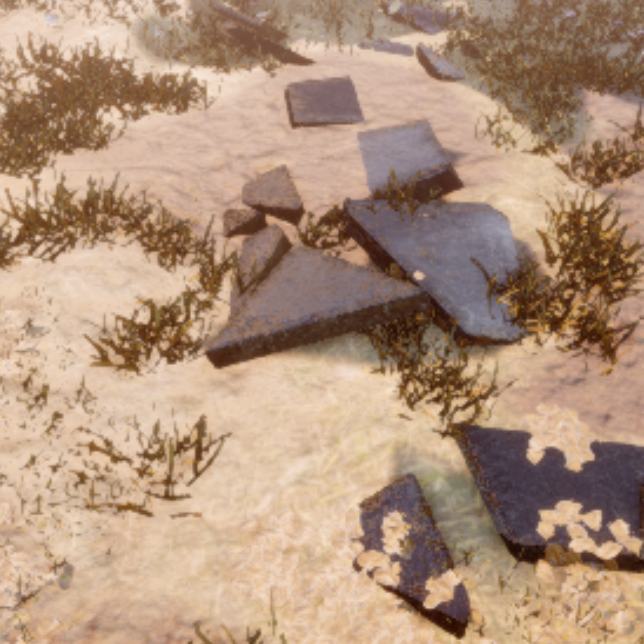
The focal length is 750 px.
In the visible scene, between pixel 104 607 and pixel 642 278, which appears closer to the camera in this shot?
pixel 104 607

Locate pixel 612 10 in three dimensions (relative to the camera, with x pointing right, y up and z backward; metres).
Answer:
(5.70, 6.10, -13.91)

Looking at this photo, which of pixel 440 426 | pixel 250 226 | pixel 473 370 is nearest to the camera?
pixel 440 426

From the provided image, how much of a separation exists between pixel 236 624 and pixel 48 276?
3.94 m

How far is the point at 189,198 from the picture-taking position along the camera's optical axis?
8.84m

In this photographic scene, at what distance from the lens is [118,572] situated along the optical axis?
518 centimetres

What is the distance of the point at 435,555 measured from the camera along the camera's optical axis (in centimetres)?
490

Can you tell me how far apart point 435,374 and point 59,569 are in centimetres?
317

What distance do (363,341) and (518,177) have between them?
11.8ft

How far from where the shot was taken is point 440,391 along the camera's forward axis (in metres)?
6.31

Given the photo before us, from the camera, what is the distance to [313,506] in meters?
5.52

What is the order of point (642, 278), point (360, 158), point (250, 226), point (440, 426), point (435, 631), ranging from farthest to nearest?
point (360, 158)
point (250, 226)
point (642, 278)
point (440, 426)
point (435, 631)

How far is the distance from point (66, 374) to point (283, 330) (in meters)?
1.83

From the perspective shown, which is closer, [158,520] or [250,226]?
[158,520]

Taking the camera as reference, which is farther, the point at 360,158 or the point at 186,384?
the point at 360,158

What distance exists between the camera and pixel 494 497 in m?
5.35

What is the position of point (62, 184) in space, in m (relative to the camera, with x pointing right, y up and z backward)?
(-2.70, 1.48, -8.28)

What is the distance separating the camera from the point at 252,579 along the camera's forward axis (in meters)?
5.11

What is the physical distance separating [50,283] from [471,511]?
438 cm

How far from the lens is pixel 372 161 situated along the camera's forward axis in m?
9.48

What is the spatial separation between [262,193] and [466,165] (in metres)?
2.61

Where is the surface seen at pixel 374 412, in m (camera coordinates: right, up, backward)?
(0.46, -0.73, -6.17)

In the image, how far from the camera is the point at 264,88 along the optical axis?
11432mm
